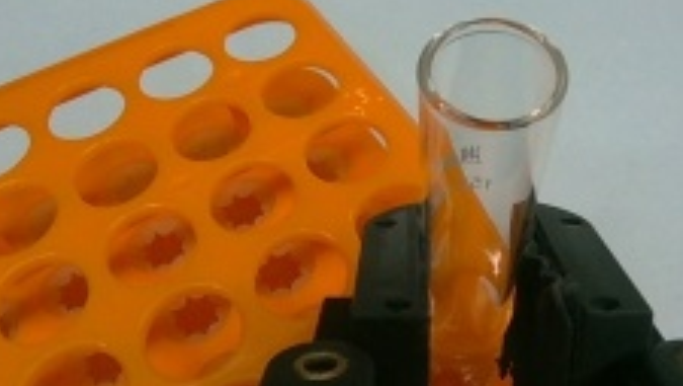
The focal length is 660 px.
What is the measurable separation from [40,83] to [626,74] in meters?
0.175

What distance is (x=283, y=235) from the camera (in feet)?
0.441

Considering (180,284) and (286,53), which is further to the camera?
(286,53)

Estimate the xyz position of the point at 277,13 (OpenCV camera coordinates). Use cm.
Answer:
(-1.6, -4.6, 17.7)

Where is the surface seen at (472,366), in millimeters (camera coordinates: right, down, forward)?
(19, 25, 94)

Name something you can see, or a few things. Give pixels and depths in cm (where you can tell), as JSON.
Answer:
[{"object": "orange rack", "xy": [116, 287], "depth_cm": 13.2}, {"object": "clear glass tube", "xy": [490, 162]}]

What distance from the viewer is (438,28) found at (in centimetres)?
24.0

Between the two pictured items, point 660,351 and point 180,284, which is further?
point 180,284

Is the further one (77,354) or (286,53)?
(286,53)

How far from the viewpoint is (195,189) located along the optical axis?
144mm

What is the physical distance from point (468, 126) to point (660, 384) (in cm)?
3.4

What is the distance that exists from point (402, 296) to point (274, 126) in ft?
0.271

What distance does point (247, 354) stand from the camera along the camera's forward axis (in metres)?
0.119

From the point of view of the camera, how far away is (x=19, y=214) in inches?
5.91

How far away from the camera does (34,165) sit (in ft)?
0.507

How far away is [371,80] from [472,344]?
0.082 meters

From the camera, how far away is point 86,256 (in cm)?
13.7

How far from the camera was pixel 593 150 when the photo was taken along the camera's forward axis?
19.9 centimetres
